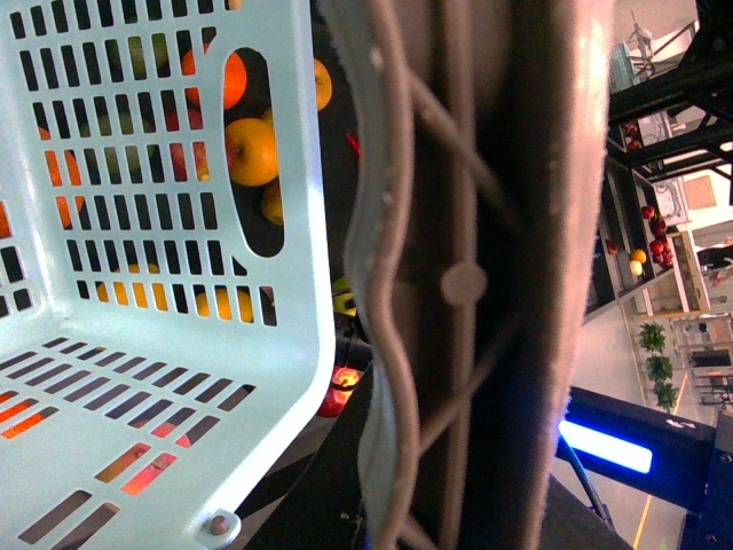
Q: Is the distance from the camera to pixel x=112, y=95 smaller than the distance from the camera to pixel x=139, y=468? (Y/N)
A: N.
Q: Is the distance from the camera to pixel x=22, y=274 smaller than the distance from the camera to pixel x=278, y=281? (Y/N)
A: N.
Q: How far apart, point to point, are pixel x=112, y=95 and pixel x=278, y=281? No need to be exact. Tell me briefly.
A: Straight-line distance, pixel x=112, y=95 to pixel x=278, y=281: 14 cm.
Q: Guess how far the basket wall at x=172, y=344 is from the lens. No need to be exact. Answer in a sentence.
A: Judging by eye, the basket wall at x=172, y=344 is 27 cm from the camera.
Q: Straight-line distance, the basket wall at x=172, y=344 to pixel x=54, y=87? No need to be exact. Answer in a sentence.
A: The 3D distance between the basket wall at x=172, y=344 and pixel x=54, y=87 comes to 17 cm.
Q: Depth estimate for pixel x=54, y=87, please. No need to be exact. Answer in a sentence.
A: The depth of pixel x=54, y=87 is 26 cm.
